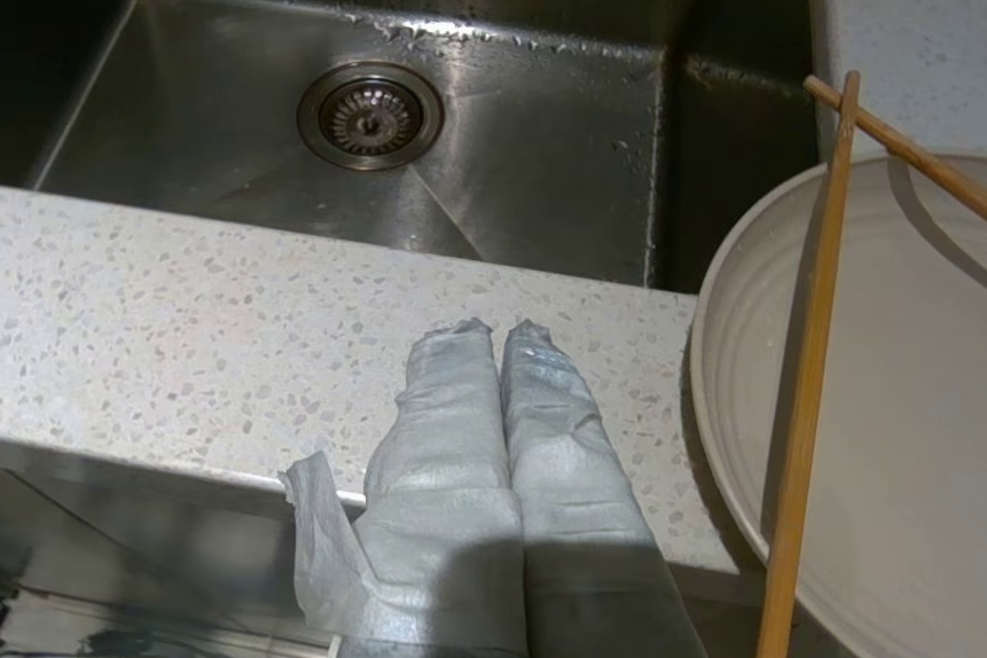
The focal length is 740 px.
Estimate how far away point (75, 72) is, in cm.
59.1
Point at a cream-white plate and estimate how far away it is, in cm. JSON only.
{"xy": [976, 564], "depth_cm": 21.3}
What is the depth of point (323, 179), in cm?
56.9
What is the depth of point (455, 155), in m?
0.58
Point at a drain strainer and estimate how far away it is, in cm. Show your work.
Location: (369, 117)
Edges: (298, 116), (441, 116)
Apparent size = 441 - 298 = 143 px
Physical size ≈ 11.6 cm
Depth = focal length · physical size / apparent size = 740 · 11.6 / 143 = 60.0 cm
